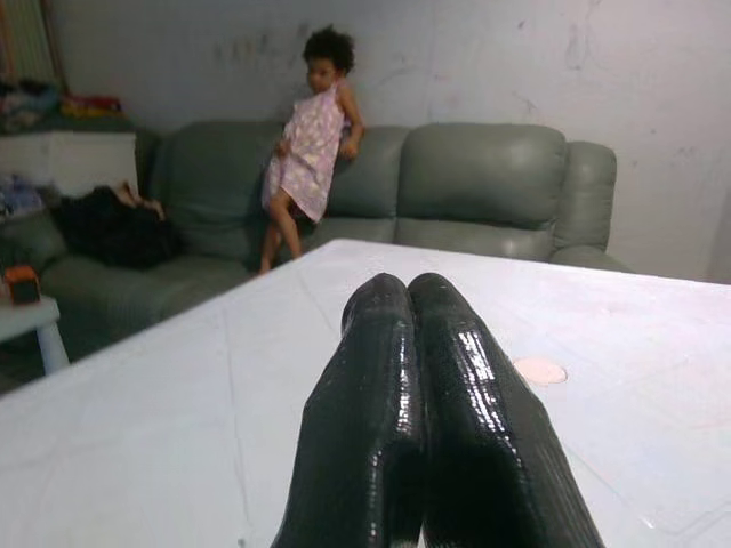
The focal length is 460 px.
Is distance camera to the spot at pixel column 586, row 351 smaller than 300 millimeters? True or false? False
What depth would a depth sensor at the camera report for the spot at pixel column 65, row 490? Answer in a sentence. It's 262 millimeters away.
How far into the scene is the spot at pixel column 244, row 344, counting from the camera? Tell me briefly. Estimated at 446 millimeters.
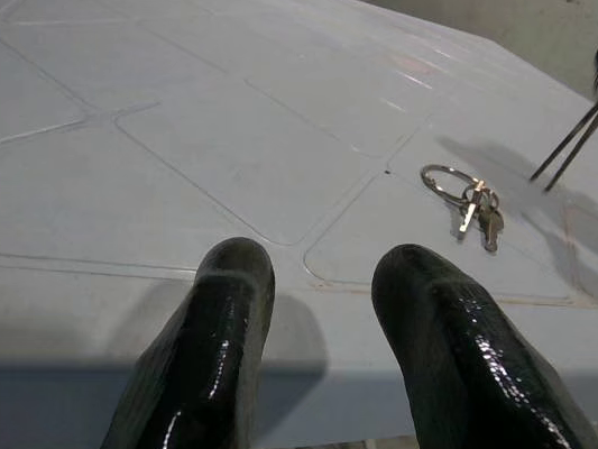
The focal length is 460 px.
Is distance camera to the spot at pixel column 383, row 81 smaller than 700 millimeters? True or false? True
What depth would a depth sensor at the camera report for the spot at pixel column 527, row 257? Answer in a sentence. It's 220 millimeters away.
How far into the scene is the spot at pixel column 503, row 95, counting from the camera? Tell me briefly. Estimated at 500 millimeters.
